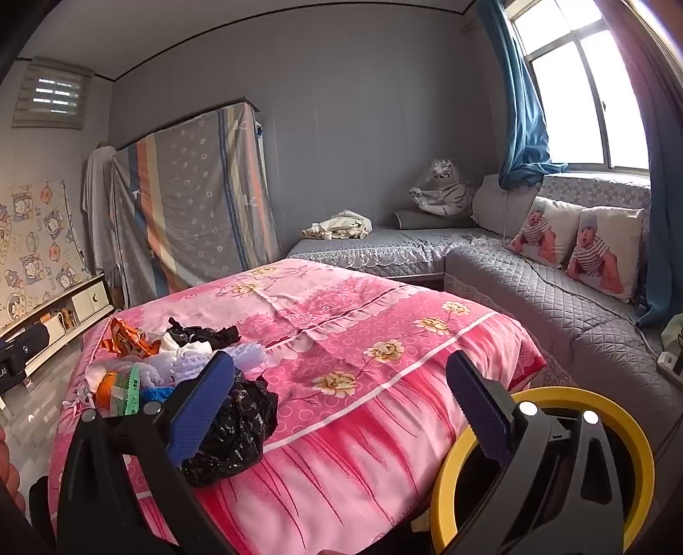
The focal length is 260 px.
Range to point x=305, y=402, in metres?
Roughly 0.238 m.
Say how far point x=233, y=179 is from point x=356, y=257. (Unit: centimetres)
They're about 111.8 cm apart.
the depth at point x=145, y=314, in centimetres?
Point x=145, y=314 sits about 52.7 cm away.
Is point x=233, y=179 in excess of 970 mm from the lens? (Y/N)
Y.
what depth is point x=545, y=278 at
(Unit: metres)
I'd estimate 0.823 m.
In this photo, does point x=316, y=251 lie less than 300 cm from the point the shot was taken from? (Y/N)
Y.
